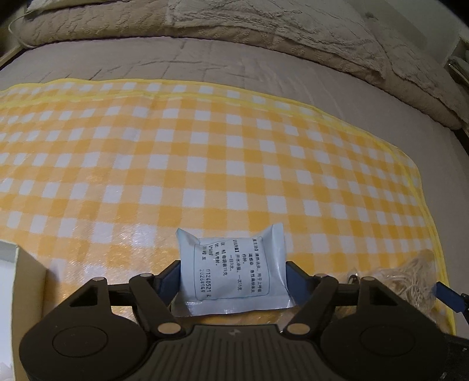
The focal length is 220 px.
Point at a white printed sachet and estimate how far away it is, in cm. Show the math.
Position in the image: (227, 275)
Edges: (180, 272), (285, 266)
Span in the image = sqrt((285 - 180)^2 + (272 - 266)^2) = 105 px
Physical span ≈ 6.8 cm
Depth = focal length * physical span / span in the image = 220 * 6.8 / 105 = 14.2 cm
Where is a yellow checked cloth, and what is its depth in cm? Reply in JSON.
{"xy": [110, 166], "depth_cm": 18.9}
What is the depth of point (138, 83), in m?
0.259
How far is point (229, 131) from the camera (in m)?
0.240
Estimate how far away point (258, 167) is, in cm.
22.2
